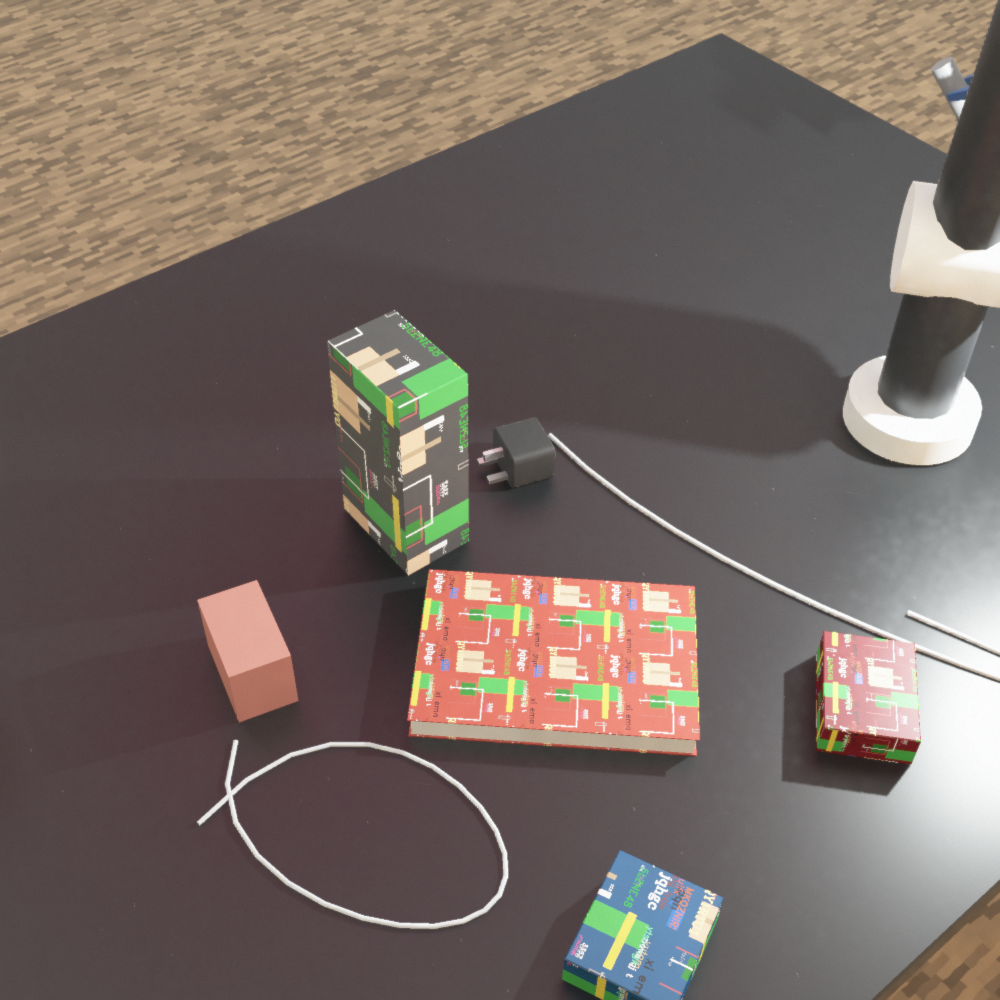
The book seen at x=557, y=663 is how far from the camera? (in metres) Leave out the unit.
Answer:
0.977
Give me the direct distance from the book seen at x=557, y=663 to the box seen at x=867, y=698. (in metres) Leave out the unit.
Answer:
0.221
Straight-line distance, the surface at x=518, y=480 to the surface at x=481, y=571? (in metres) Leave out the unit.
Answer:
0.096
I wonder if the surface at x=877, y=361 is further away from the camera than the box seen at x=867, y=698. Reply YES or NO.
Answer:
YES
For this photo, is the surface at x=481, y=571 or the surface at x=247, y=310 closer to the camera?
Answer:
surface at x=481, y=571
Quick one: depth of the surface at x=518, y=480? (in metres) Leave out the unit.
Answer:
1.118
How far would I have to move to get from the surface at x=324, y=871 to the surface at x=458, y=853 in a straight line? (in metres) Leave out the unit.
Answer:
0.089
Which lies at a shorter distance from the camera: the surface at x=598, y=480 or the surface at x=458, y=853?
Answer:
surface at x=458, y=853
